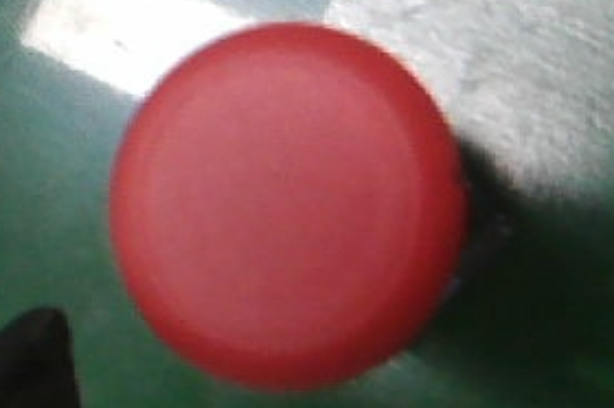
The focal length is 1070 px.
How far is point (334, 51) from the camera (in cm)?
10.5
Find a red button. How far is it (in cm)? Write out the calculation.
Pixel: (286, 202)
Endpoints: (288, 25), (288, 387)
Apparent size = 387 - 25 = 362 px
Physical size: about 3.5 cm
Distance = focal length * physical size / apparent size = 1070 * 3.5 / 362 = 10.3 cm
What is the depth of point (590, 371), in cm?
18.0
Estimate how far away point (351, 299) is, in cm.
10.0
